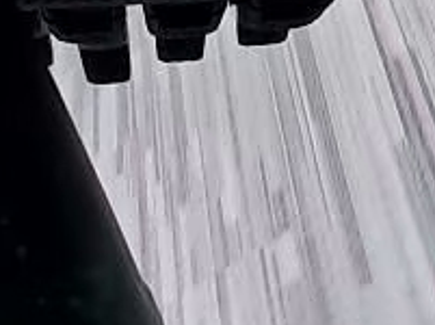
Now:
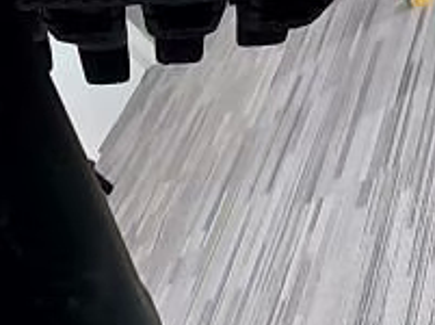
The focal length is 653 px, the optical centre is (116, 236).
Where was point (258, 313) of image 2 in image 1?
hidden
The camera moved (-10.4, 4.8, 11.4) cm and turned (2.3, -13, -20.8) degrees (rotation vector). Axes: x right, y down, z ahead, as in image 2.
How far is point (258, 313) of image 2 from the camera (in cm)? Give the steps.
In image 1: hidden, so can't triangulate
Depth by eye ≈ 125.4 cm
